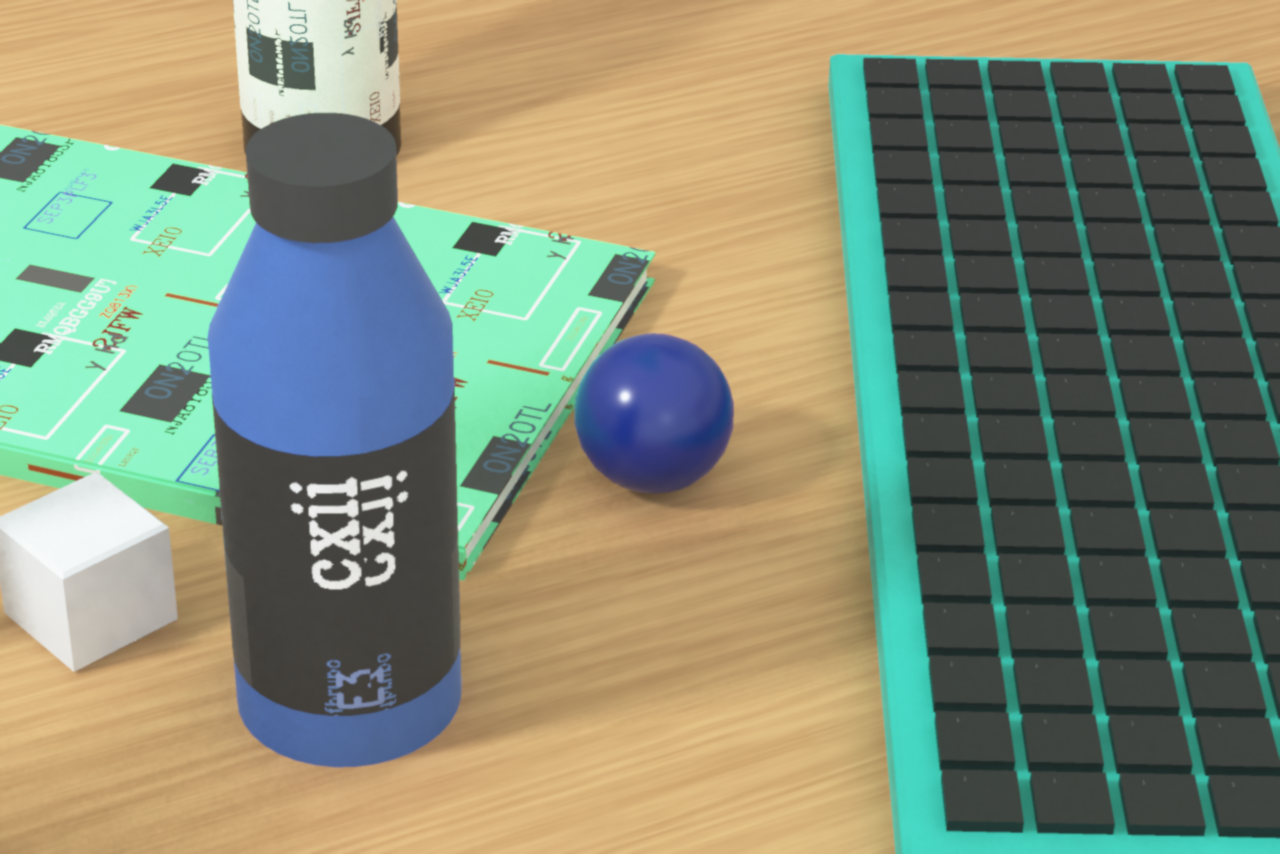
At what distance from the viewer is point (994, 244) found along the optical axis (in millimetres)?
793

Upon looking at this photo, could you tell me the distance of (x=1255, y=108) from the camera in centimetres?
86.6

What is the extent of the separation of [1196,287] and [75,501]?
305mm

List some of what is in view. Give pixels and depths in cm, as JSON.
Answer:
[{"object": "bottle", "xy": [336, 456], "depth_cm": 59.1}, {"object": "cube", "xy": [86, 571], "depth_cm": 65.2}]

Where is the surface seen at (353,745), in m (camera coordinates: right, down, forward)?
(-0.063, 0.070, 0.636)

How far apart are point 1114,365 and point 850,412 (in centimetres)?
6.9

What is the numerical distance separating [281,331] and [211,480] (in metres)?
0.137

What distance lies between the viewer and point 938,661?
0.647 meters

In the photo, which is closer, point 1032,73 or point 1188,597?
point 1188,597

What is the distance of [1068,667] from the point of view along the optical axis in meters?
0.646

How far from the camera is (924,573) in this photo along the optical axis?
0.673m

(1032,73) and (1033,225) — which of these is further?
(1032,73)

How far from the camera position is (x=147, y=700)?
2.155 feet

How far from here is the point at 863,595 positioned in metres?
0.693

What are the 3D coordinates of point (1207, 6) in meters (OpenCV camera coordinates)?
(0.187, -0.138, 0.951)

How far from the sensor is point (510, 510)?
0.718 m

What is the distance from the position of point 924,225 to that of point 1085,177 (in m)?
0.056

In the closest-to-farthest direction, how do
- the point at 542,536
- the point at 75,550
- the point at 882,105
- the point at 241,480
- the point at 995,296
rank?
the point at 241,480 < the point at 75,550 < the point at 542,536 < the point at 995,296 < the point at 882,105
